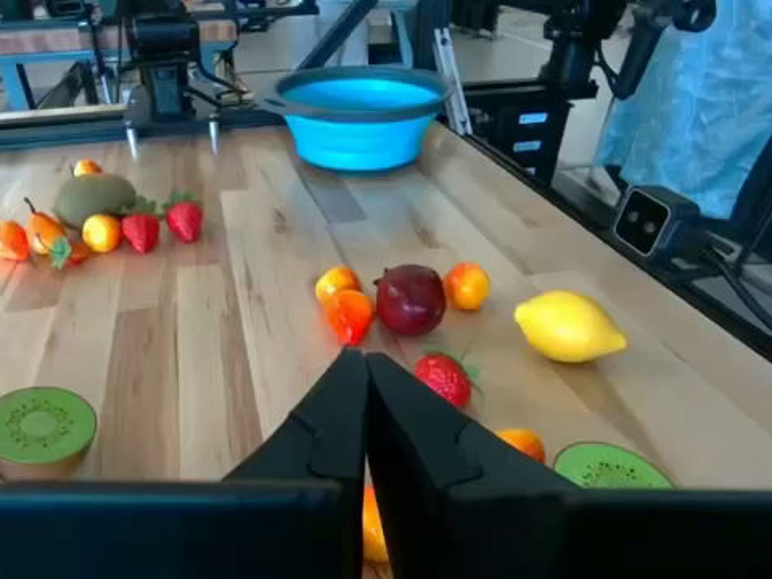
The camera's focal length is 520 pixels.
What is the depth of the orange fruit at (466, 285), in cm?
35.5
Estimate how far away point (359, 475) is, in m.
0.062
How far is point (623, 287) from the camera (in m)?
0.396
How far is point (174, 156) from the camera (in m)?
0.652
